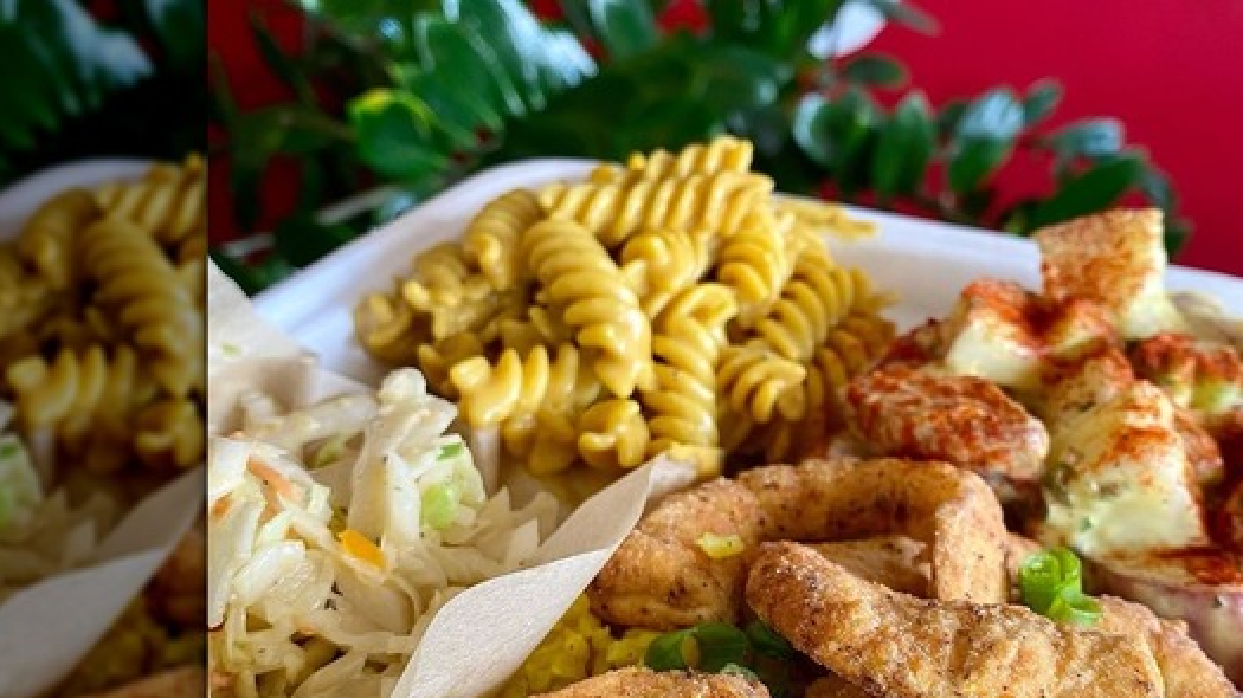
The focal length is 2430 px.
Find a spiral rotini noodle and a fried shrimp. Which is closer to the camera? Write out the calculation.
Spiral rotini noodle: pixel (659, 204), depth ≈ 43.6 cm
Fried shrimp: pixel (803, 516), depth ≈ 37.9 cm
Depths: 37.9 < 43.6
Closer: fried shrimp
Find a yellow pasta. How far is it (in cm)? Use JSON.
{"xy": [638, 318], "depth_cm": 41.1}
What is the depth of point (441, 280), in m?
0.422
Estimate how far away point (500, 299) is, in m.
0.427
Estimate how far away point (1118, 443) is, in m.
0.392
